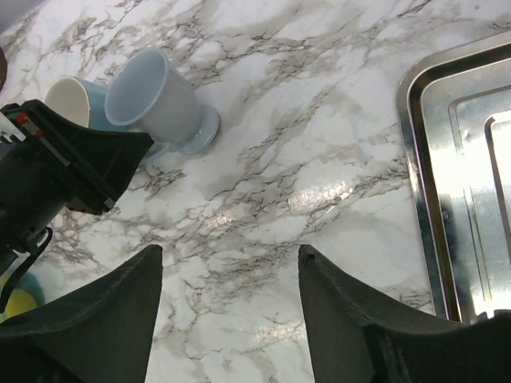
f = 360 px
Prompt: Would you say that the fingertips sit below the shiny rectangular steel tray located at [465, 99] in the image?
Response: Yes.

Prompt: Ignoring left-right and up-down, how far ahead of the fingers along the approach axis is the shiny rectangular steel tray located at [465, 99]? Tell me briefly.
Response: Roughly 0.185 m ahead of the tips.

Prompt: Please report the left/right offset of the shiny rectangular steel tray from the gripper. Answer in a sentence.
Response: That's 0.199 m right.

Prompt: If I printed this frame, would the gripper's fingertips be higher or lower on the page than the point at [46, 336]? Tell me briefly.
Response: In the frame, the gripper's fingertips appear higher than the point at [46, 336].

